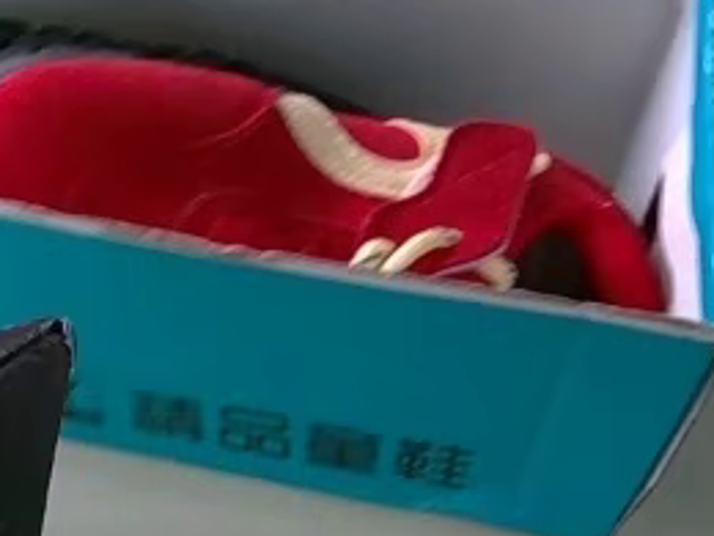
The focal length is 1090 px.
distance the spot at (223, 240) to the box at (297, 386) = 35 millimetres.
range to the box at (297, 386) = 229 millimetres.
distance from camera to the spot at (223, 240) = 230 millimetres.
